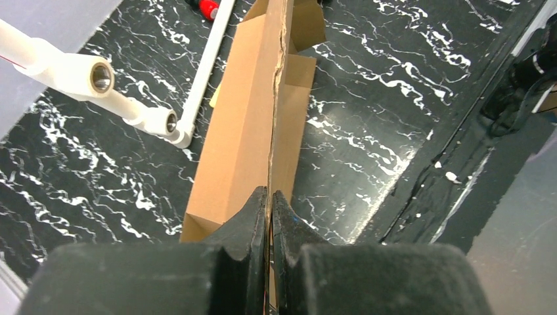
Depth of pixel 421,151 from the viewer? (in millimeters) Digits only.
511

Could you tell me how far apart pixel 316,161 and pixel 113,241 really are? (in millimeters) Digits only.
411

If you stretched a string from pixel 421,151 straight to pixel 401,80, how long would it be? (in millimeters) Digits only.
140

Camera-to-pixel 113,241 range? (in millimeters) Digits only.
533

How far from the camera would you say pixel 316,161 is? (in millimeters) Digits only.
524

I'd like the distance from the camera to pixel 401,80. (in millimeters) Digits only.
537

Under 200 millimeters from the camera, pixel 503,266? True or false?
False.

